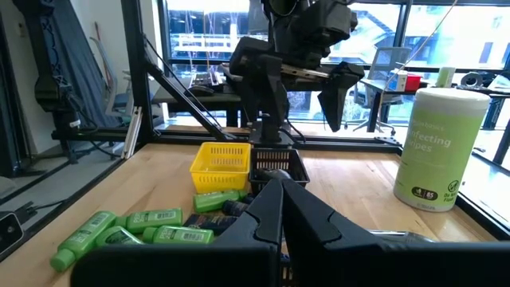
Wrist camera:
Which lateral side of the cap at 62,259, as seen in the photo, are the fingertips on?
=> Right.
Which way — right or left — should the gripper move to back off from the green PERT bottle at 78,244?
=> Right.
